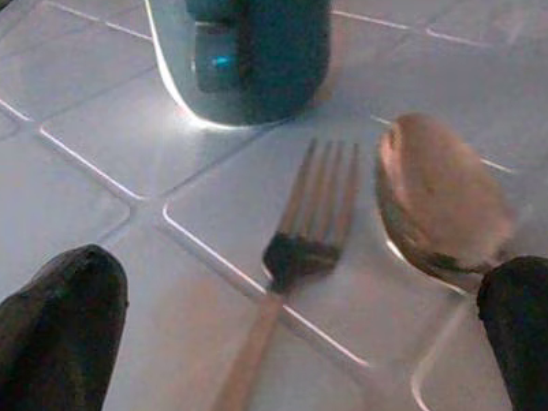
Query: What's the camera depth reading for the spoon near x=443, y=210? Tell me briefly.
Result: Somewhere near 15.8 cm.
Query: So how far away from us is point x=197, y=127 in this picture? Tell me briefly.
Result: The camera is 24.3 cm from point x=197, y=127.
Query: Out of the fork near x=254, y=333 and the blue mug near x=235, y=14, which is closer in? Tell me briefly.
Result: The fork, it seems.
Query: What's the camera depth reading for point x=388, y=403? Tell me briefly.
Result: It's 12.2 cm away.
